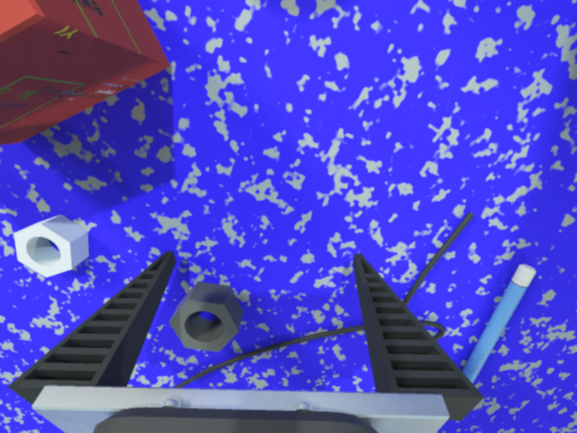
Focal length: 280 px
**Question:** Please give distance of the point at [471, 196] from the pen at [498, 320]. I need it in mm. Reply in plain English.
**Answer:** Just about 78 mm.

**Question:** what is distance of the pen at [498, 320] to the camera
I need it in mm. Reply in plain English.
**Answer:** Its depth is about 164 mm.

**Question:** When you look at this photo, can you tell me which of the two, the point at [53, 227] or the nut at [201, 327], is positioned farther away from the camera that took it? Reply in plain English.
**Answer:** I think the nut at [201, 327].

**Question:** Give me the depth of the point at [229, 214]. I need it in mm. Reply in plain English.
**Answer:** Roughly 148 mm.

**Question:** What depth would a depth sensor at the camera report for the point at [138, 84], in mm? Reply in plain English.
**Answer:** About 126 mm from the camera.

